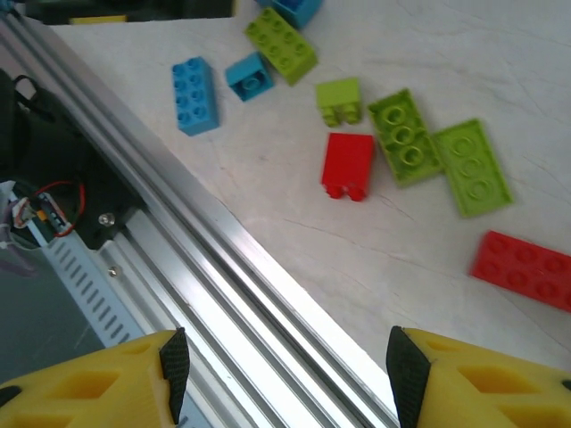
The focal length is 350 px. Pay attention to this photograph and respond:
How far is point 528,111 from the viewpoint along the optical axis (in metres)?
0.241

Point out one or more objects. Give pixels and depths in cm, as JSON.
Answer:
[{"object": "long red brick", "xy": [523, 267], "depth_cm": 21.4}, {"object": "aluminium rail", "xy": [222, 267], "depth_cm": 29.6}, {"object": "small red brick", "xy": [348, 166], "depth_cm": 24.3}, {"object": "upturned lime brick", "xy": [403, 135], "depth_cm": 24.8}, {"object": "flat lime plate", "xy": [470, 166], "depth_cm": 23.9}]

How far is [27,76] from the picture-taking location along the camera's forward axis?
0.408 meters

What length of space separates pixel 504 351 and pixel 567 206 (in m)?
0.103

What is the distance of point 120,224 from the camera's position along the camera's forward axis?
0.328m

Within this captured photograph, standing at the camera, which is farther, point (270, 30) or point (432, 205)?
point (270, 30)

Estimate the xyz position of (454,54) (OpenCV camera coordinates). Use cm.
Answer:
(13.1, -12.1, 26.2)

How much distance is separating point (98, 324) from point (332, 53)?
1.053 ft

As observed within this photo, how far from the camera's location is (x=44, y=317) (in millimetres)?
345

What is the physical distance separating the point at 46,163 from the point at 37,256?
0.112 m

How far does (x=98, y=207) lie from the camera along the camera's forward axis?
333mm

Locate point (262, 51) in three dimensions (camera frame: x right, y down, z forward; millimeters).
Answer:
(-16, -137, 292)

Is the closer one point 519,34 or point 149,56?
point 519,34

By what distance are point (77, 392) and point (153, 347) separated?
1.6cm

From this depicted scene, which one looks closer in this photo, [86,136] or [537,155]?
[537,155]

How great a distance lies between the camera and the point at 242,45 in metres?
0.322

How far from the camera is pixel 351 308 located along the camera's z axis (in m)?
0.258

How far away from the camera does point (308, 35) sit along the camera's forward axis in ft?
0.994
